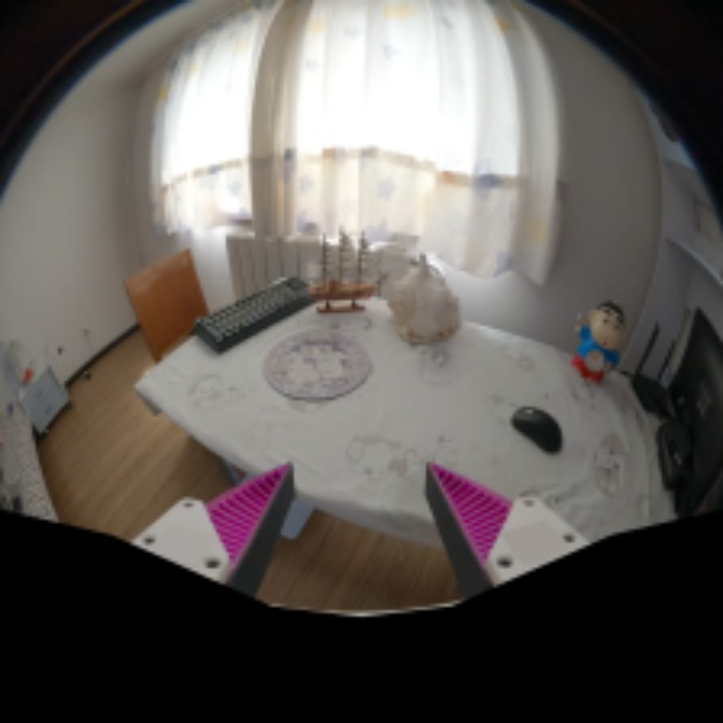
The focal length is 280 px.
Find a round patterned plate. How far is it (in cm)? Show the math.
Location: (317, 366)
Edges: (266, 366), (369, 366)
Span in the image = 369 - 266 = 103 px
Actual span ≈ 21.8 cm
Distance = focal length * actual span / span in the image = 280 * 21.8 / 103 = 59.3 cm
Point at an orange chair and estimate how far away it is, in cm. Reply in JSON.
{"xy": [166, 308], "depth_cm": 94.3}
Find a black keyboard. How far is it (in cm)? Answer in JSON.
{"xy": [253, 314], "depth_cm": 66.7}
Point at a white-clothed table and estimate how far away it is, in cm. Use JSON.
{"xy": [388, 437], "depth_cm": 46.0}
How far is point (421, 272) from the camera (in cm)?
65.4
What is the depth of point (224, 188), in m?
1.023
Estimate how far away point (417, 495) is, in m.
0.377
